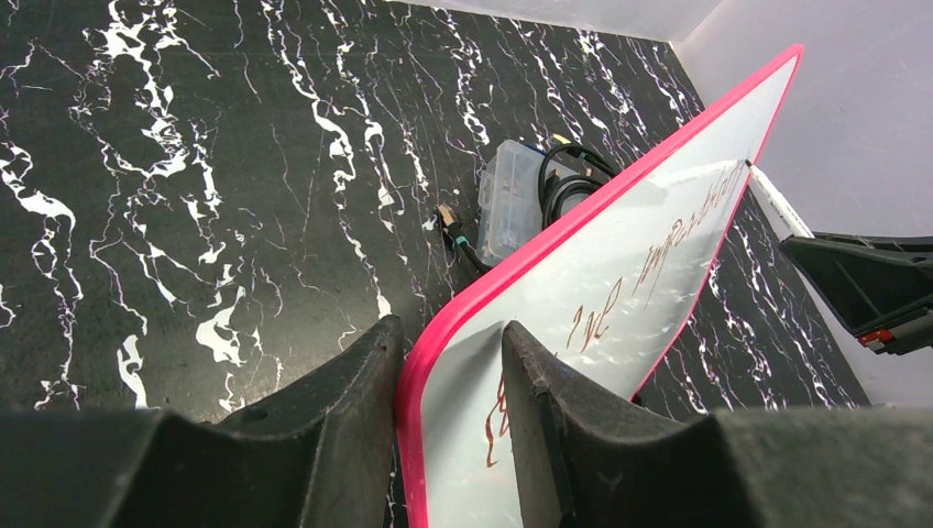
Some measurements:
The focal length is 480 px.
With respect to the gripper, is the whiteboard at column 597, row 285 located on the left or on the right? Right.
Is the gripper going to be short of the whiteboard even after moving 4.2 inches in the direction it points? No.
